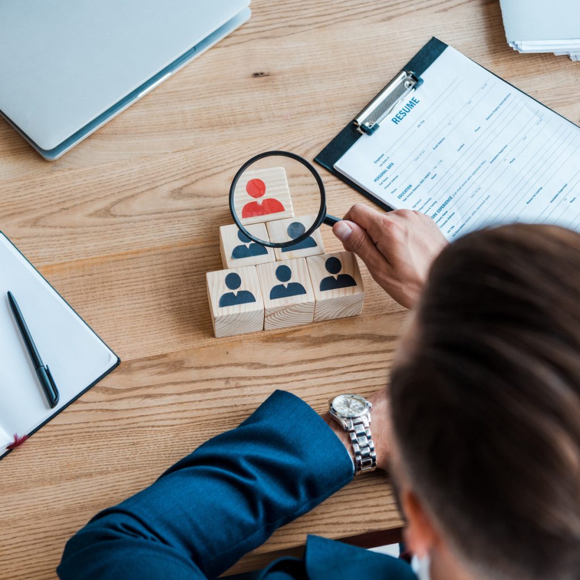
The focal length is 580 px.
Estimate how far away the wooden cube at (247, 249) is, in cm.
90.2
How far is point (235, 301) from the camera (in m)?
0.87
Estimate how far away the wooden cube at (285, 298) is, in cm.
88.0
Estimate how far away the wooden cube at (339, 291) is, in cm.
89.0
